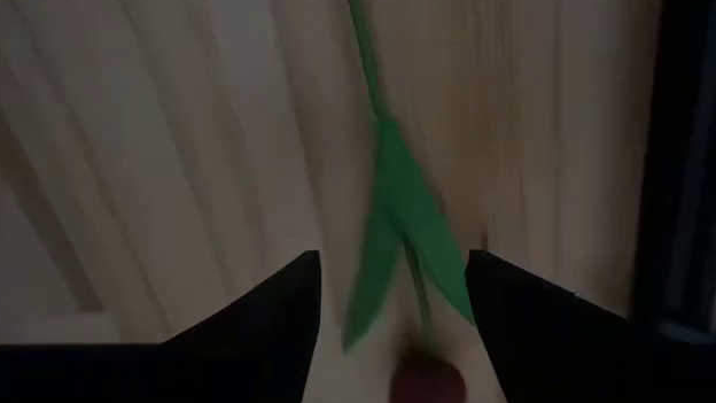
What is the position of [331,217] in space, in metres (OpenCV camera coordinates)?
(-0.011, 0.007, 0.158)

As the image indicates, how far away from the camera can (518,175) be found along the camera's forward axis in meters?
0.15

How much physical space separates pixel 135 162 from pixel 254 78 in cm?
6.1

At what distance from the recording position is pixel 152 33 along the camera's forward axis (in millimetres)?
134

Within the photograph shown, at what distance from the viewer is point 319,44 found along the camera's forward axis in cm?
13.3

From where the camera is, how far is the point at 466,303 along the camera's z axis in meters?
0.17

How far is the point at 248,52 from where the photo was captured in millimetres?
135

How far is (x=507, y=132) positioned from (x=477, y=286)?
2.86 inches

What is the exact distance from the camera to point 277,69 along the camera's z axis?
13.7 cm

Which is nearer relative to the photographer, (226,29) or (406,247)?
(226,29)

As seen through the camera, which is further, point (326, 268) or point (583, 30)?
point (326, 268)

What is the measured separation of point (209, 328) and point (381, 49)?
11.0 centimetres

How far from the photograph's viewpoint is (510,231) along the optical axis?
15.8cm

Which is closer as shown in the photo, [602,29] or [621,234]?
[602,29]

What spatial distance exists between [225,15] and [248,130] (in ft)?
0.13

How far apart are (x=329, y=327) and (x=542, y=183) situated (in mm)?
116

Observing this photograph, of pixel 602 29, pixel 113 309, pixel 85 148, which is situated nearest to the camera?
pixel 602 29

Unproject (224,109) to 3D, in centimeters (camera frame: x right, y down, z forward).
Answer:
(-5.1, -3.5, 14.3)

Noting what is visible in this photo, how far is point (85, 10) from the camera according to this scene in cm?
13.2

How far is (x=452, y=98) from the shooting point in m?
0.14

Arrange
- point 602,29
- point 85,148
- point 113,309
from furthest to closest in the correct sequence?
point 113,309
point 85,148
point 602,29

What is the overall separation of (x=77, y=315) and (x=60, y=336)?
1.8 cm

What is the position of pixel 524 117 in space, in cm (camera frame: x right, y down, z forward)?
(6.4, -3.2, 14.1)
